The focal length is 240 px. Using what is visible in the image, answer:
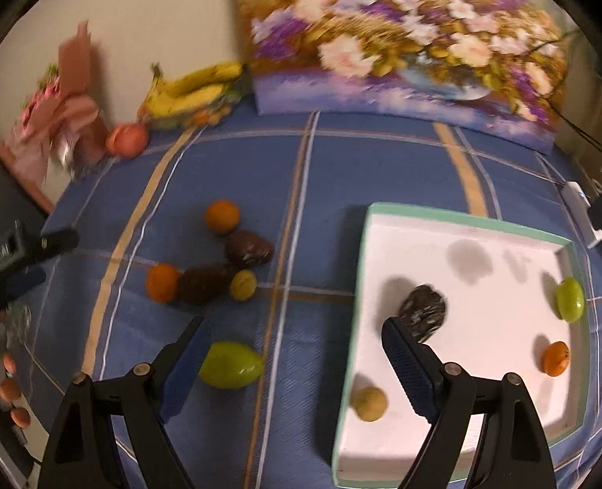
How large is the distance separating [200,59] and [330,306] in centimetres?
49.3

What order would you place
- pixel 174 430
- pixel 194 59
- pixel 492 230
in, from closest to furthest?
pixel 174 430
pixel 492 230
pixel 194 59

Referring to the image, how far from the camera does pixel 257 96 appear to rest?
13.58 inches

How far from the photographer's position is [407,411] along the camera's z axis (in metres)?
0.142

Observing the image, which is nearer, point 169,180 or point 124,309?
point 124,309

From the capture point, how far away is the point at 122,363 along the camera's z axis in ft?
0.597

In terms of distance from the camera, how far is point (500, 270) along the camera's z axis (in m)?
0.187

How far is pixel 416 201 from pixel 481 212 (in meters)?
0.085

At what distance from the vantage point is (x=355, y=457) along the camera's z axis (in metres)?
0.128

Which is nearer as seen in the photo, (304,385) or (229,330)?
(304,385)

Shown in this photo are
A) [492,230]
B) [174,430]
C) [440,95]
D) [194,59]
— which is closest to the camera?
[174,430]

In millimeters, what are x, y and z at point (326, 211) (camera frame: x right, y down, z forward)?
(26, -33, 246)

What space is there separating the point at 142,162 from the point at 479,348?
0.549 m

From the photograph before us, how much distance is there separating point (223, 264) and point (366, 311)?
0.127m

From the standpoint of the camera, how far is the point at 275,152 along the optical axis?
11.93 inches

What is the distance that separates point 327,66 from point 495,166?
11.36 inches

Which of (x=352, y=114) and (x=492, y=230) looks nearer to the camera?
(x=492, y=230)

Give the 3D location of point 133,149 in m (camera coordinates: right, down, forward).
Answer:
(-0.317, -0.185, 0.356)

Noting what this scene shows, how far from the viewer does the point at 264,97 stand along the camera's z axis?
345mm

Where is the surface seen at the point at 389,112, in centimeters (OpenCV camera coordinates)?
(14.3, -21.3, 33.0)

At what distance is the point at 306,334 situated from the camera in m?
0.188

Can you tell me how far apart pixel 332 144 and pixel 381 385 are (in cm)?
27.9

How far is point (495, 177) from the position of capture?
24.5 cm
